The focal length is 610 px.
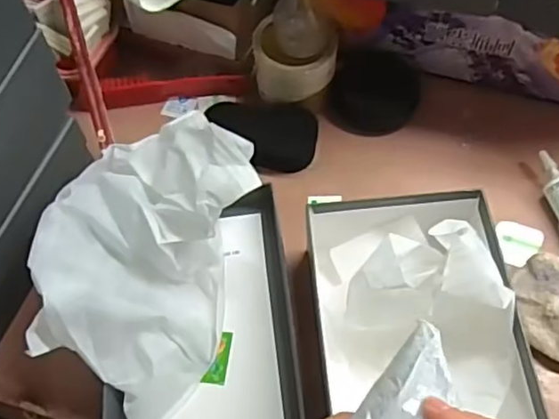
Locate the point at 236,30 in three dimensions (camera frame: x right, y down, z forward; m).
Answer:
(-0.046, -0.191, 0.654)

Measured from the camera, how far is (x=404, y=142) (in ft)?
2.23

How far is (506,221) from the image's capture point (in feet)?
2.04

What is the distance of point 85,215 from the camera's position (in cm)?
52.8

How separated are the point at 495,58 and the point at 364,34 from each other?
0.14 meters

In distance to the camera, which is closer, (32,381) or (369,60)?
(32,381)

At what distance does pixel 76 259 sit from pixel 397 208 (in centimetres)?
29.2

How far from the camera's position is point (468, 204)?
0.56m

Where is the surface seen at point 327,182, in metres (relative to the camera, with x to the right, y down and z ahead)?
(0.050, -0.028, 0.654)

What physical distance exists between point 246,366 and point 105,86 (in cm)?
35.0

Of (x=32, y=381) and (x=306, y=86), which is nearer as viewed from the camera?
(x=32, y=381)

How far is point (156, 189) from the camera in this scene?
0.54m

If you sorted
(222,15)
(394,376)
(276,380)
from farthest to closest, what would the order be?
(222,15) > (276,380) > (394,376)

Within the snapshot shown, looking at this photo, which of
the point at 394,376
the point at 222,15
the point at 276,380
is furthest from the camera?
the point at 222,15

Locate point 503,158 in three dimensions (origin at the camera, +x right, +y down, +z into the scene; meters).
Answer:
(0.239, -0.054, 0.659)

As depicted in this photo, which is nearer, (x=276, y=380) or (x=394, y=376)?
(x=394, y=376)

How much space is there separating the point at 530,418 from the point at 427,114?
0.35 m

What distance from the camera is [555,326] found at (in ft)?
1.79

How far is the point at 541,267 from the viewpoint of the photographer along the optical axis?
57.0cm

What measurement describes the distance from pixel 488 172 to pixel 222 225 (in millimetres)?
288

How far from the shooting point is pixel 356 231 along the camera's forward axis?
0.59 metres

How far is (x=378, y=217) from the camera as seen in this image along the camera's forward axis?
1.905 ft

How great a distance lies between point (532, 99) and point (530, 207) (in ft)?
0.45
